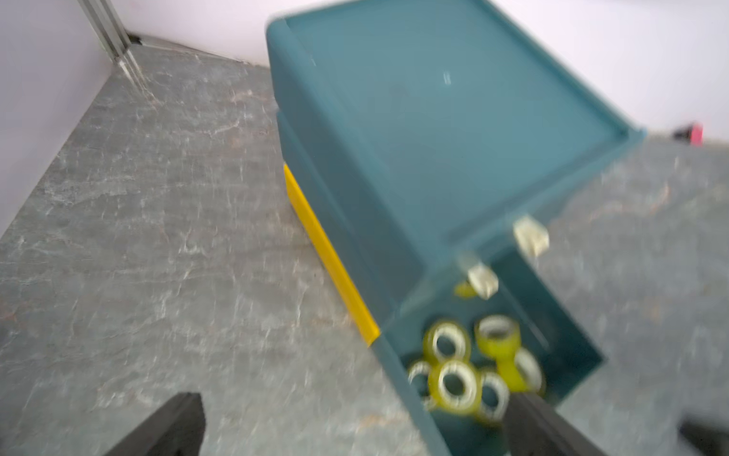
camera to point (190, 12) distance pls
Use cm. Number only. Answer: 48.3
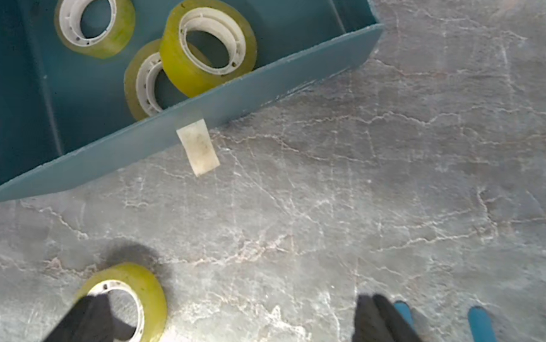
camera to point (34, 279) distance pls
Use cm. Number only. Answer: 24.3
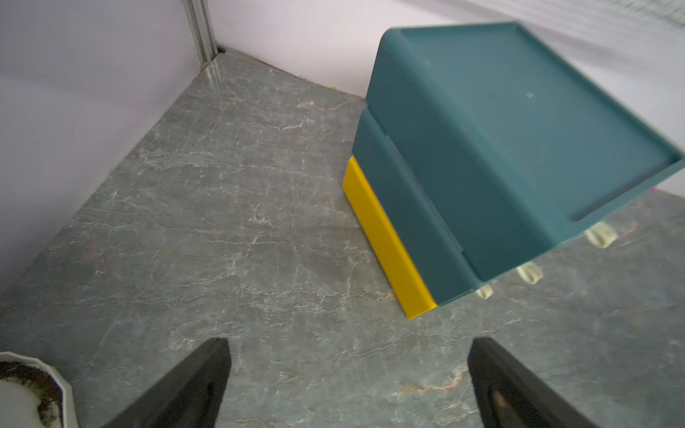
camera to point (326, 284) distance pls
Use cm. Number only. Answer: 33.2
